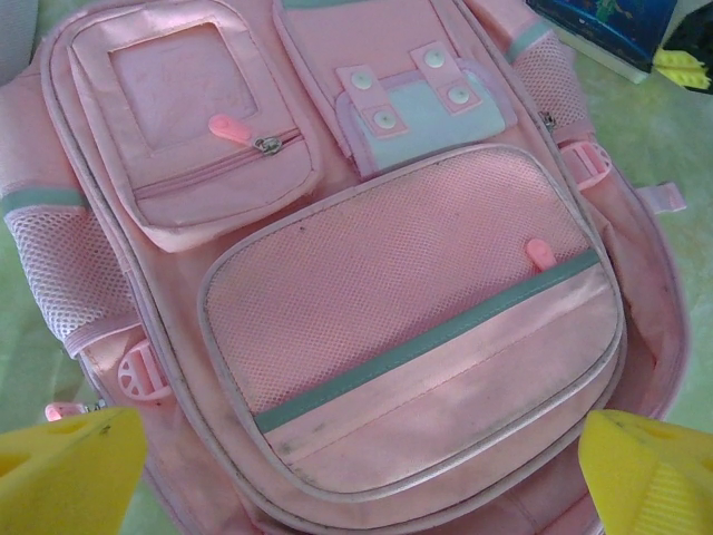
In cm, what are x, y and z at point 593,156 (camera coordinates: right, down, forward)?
(16.9, -7.9, 31.0)

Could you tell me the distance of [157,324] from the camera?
22.4 centimetres

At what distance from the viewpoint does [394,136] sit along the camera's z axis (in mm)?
266

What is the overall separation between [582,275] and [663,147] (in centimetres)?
25.2

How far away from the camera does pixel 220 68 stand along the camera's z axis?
0.881 ft

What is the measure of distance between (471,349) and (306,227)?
0.350ft

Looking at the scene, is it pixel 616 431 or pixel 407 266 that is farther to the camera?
pixel 407 266

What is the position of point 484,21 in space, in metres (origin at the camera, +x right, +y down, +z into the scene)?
(0.098, -0.189, 0.334)

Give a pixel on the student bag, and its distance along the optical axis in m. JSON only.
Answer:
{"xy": [412, 290], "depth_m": 0.234}

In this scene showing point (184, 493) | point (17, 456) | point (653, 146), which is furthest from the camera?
point (653, 146)

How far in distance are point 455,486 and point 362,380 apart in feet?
0.243

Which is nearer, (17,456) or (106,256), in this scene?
(17,456)

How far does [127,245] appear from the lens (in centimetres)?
23.2

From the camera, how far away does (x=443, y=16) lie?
12.01 inches

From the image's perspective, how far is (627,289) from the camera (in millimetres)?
278

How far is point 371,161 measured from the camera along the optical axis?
0.258 m

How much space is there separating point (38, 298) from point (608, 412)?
0.264m

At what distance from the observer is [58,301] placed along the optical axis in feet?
0.756
